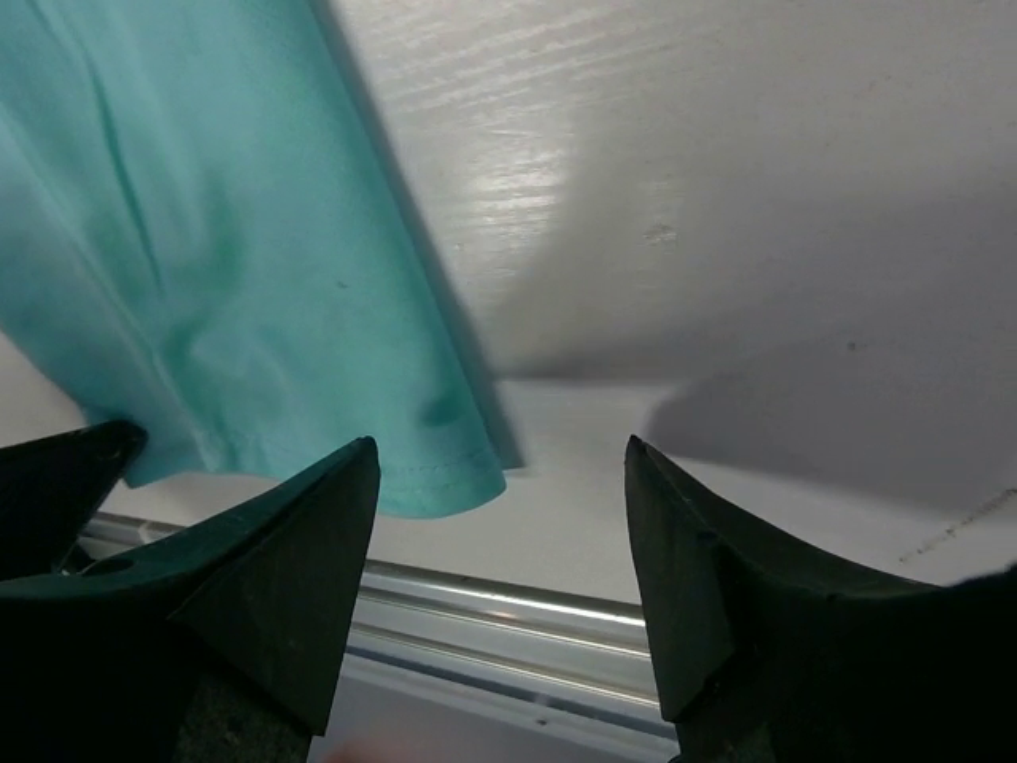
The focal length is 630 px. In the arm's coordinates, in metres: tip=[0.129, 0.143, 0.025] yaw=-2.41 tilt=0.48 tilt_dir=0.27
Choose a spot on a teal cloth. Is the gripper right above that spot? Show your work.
Teal cloth: pixel (213, 277)
Spot straight below the gripper: (532, 408)
Offset right in the picture ≈ -0.098 m
Offset up in the picture ≈ 0.020 m
Picture right, in the arm's axes = (cos(yaw), sin(yaw)) = (cos(-2.41), sin(-2.41)) = (-0.744, -0.668)
Picture up, in the arm's axes = (-sin(yaw), cos(yaw)) = (0.668, -0.744)
Move = offset right × picture right + offset up × picture up = -0.098 × (-0.744, -0.668) + 0.020 × (0.668, -0.744) = (0.086, 0.051) m
New position = tip + move = (0.129, 0.143) + (0.086, 0.051) = (0.215, 0.194) m
Length of the move = √(0.086² + 0.051²) = 0.100 m
Lined up (within 0.02 m)? 0.100 ≥ 0.02, so no
